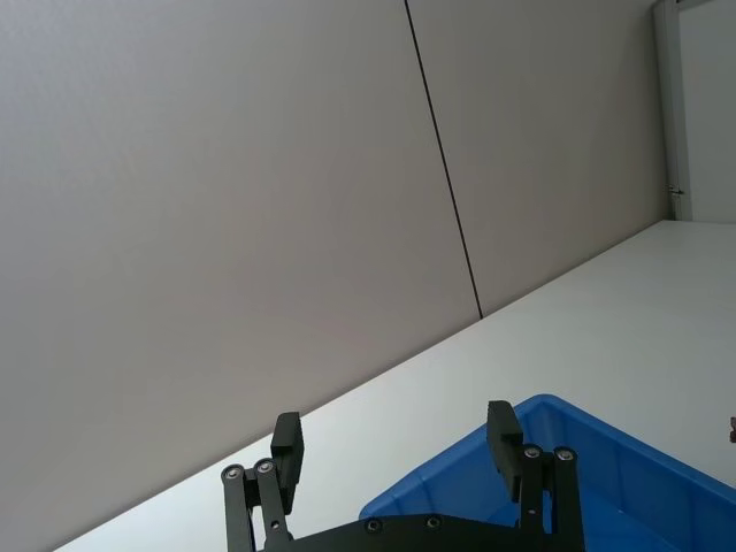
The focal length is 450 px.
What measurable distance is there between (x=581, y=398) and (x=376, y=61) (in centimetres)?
43.3

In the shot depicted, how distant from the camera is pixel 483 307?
0.662 meters

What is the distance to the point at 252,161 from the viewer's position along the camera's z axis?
484 millimetres

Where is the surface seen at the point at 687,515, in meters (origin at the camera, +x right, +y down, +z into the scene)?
(0.187, 0.146, 0.265)

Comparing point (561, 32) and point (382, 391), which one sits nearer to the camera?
point (382, 391)

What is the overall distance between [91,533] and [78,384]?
0.497 ft

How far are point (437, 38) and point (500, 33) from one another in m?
0.100

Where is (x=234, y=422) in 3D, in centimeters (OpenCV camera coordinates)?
(-15.5, 17.4, 51.4)

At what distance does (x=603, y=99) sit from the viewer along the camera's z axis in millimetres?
695

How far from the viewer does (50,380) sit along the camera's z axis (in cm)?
42.3

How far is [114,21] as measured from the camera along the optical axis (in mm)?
412

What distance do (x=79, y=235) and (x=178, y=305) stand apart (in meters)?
0.112

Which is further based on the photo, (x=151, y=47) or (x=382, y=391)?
(x=382, y=391)

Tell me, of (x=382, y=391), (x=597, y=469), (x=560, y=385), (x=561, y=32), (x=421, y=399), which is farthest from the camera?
(x=561, y=32)

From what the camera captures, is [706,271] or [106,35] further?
[706,271]

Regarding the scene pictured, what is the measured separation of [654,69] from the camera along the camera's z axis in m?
0.730

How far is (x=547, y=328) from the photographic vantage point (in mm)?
582

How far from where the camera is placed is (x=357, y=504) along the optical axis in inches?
15.59

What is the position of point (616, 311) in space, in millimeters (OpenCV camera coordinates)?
(316, 53, 576)

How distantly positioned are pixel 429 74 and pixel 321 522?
0.509m

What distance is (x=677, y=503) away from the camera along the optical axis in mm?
268

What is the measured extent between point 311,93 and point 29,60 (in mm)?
256

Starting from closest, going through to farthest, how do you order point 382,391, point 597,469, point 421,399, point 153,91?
point 597,469 < point 153,91 < point 421,399 < point 382,391
